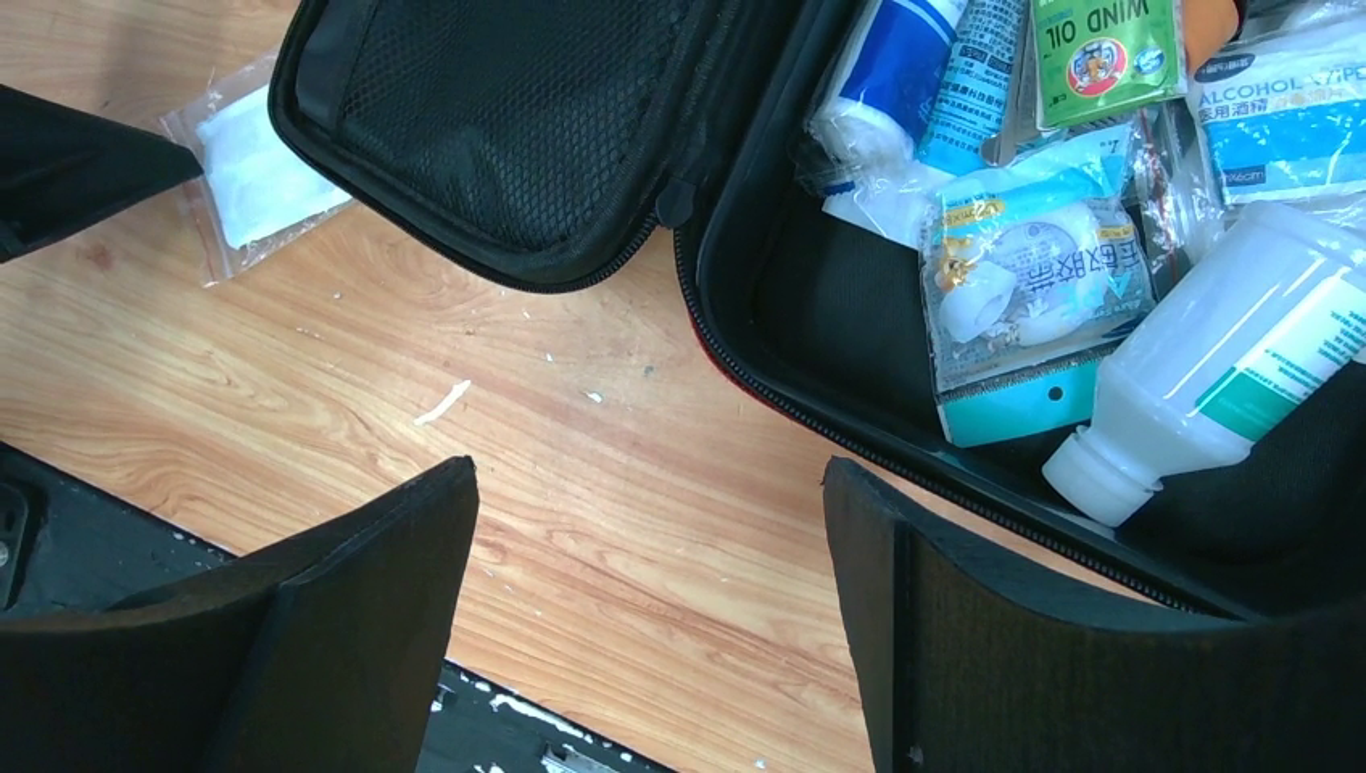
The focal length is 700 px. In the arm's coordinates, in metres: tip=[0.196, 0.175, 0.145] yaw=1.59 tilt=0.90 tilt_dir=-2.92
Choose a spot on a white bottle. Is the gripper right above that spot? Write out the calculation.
White bottle: pixel (1225, 379)
Going straight down, the gripper lands at: (740, 434)
Error right in the picture ≈ 0.141 m
Error up in the picture ≈ 0.021 m
Picture right, in the arm's axes = (cos(yaw), sin(yaw)) = (cos(1.59), sin(1.59)) = (-0.019, 1.000)
Picture up, in the arm's axes = (-sin(yaw), cos(yaw)) = (-1.000, -0.019)
Move = error right · picture right + error up · picture up = 0.141 · (-0.019, 1.000) + 0.021 · (-1.000, -0.019) = (-0.024, 0.141) m
Goal = tip + move = (0.196, 0.175) + (-0.024, 0.141) = (0.172, 0.316) m
Length of the move = √((-0.024)² + 0.141²) = 0.143 m
Lined up (within 0.02 m)? 0.143 ≥ 0.02, so no
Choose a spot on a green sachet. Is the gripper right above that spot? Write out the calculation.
Green sachet: pixel (1104, 49)
Going straight down, the gripper lands at: (740, 434)
Error right in the picture ≈ 0.110 m
Error up in the picture ≈ 0.113 m
Picture right, in the arm's axes = (cos(yaw), sin(yaw)) = (cos(1.59), sin(1.59)) = (-0.019, 1.000)
Picture up, in the arm's axes = (-sin(yaw), cos(yaw)) = (-1.000, -0.019)
Move = error right · picture right + error up · picture up = 0.110 · (-0.019, 1.000) + 0.113 · (-1.000, -0.019) = (-0.115, 0.108) m
Goal = tip + move = (0.196, 0.175) + (-0.115, 0.108) = (0.081, 0.283) m
Length of the move = √((-0.115)² + 0.108²) = 0.158 m
Lined up (within 0.02 m)? 0.158 ≥ 0.02, so no
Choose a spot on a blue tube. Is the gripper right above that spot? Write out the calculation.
Blue tube: pixel (894, 73)
Going straight down, the gripper lands at: (740, 434)
Error right in the picture ≈ 0.055 m
Error up in the picture ≈ 0.112 m
Picture right, in the arm's axes = (cos(yaw), sin(yaw)) = (cos(1.59), sin(1.59)) = (-0.019, 1.000)
Picture up, in the arm's axes = (-sin(yaw), cos(yaw)) = (-1.000, -0.019)
Move = error right · picture right + error up · picture up = 0.055 · (-0.019, 1.000) + 0.112 · (-1.000, -0.019) = (-0.113, 0.053) m
Goal = tip + move = (0.196, 0.175) + (-0.113, 0.053) = (0.083, 0.228) m
Length of the move = √((-0.113)² + 0.053²) = 0.125 m
Lined up (within 0.02 m)? 0.125 ≥ 0.02, so no
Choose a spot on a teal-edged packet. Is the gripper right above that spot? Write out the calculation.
Teal-edged packet: pixel (1031, 282)
Going straight down, the gripper lands at: (740, 434)
Error right in the picture ≈ 0.098 m
Error up in the picture ≈ 0.052 m
Picture right, in the arm's axes = (cos(yaw), sin(yaw)) = (cos(1.59), sin(1.59)) = (-0.019, 1.000)
Picture up, in the arm's axes = (-sin(yaw), cos(yaw)) = (-1.000, -0.019)
Move = error right · picture right + error up · picture up = 0.098 · (-0.019, 1.000) + 0.052 · (-1.000, -0.019) = (-0.054, 0.097) m
Goal = tip + move = (0.196, 0.175) + (-0.054, 0.097) = (0.142, 0.272) m
Length of the move = √((-0.054)² + 0.097²) = 0.111 m
Lined up (within 0.02 m)? 0.111 ≥ 0.02, so no
